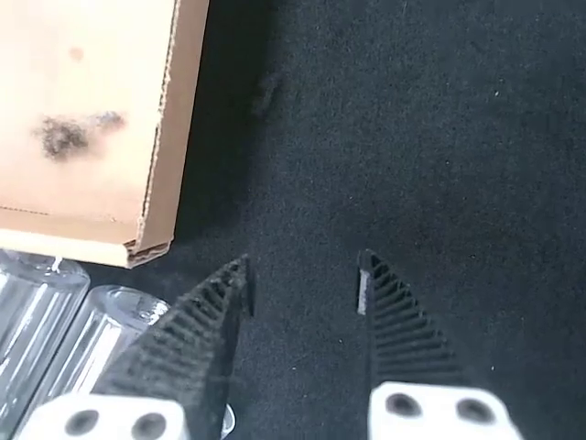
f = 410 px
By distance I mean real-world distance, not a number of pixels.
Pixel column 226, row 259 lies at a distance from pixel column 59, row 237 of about 7.1 centimeters.
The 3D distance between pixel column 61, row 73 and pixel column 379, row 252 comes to 15.7 centimeters.
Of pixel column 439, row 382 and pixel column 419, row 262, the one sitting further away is pixel column 419, row 262.
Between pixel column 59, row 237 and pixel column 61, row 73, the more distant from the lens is pixel column 61, row 73.
